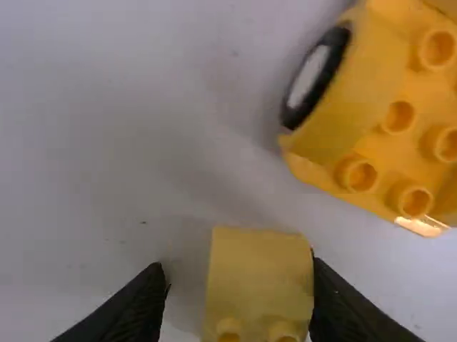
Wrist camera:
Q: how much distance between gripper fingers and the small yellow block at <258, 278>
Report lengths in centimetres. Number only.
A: 1.9
